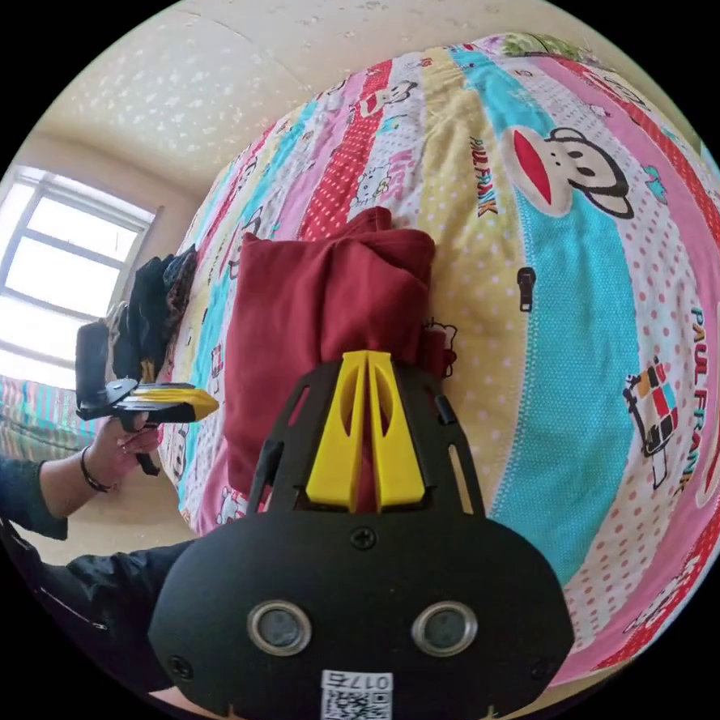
sensor-to-point (472, 280) distance: 0.177 m
line length point (297, 181) to point (472, 280): 0.445 m
depth reading for point (412, 167): 0.225 m
camera-to-point (410, 214) distance: 0.215 m
line length point (410, 214) to point (412, 167): 0.091 m
